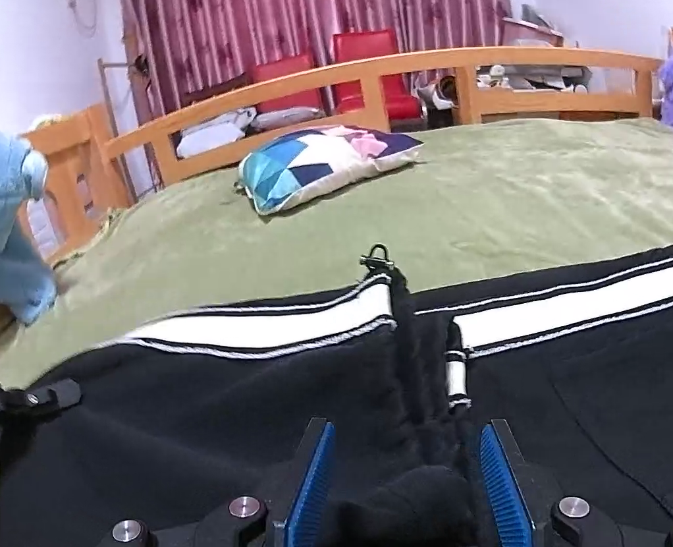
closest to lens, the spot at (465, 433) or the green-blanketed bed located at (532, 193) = the spot at (465, 433)
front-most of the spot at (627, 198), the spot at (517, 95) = the spot at (627, 198)
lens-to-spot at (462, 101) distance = 1090 mm
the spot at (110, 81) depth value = 2062 mm
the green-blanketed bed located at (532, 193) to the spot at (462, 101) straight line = 641 mm
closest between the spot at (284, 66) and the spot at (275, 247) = the spot at (275, 247)
